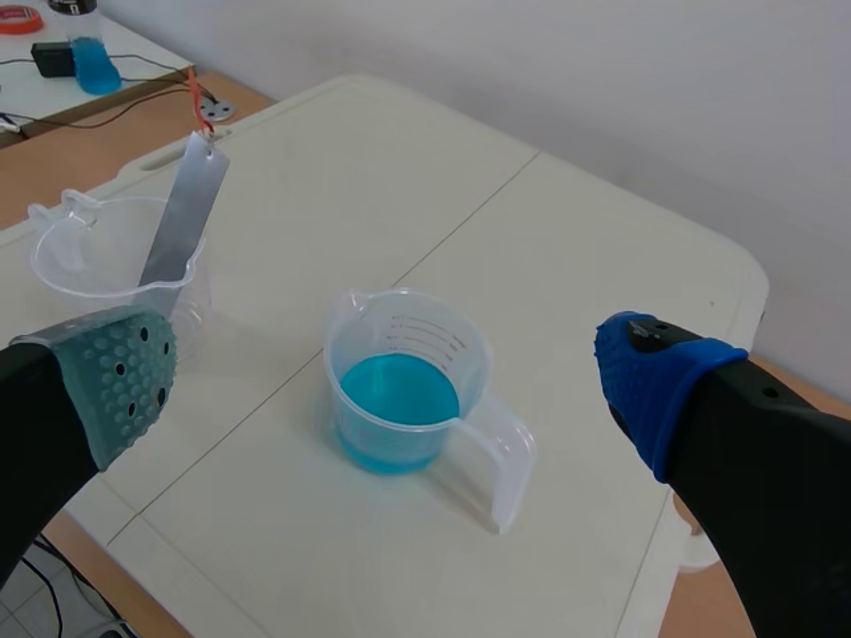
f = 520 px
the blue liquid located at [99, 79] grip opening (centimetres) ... 5.7
